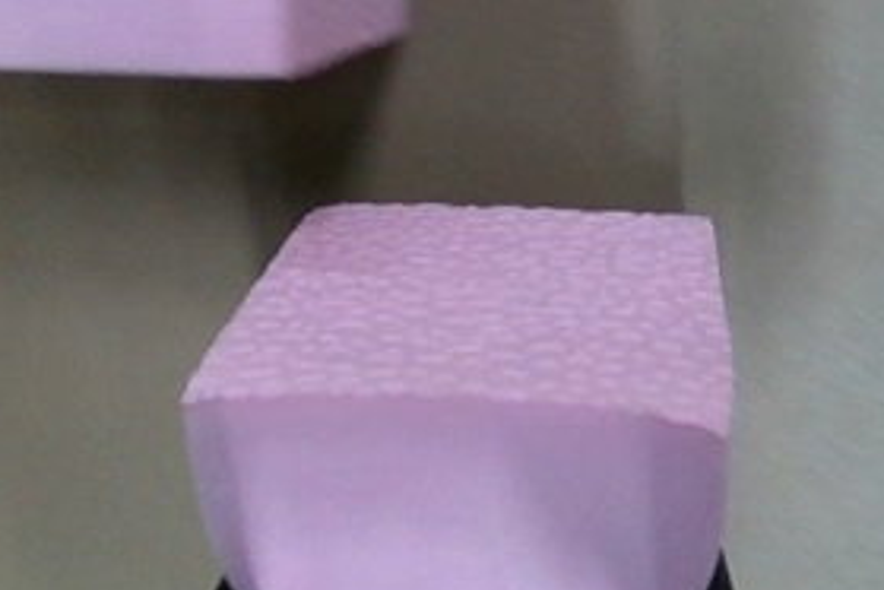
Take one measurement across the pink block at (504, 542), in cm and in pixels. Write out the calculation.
Physical size: about 5.7 cm
Endpoints: (215, 532), (718, 551)
Size in pixels = sqrt((718 - 215)^2 + (551 - 532)^2) = 503 px
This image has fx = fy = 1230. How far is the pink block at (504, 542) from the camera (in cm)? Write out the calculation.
Distance from the camera = focal length * physical size / size in pixels = 1230 * 5.7 / 503 = 13.9 cm
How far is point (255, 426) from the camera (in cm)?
13.5
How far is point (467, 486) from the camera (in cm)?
13.6
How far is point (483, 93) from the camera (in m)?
0.200
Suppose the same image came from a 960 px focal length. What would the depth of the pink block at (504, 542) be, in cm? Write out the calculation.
Distance from the camera = focal length * physical size / size in pixels = 960 * 5.7 / 503 = 10.9 cm
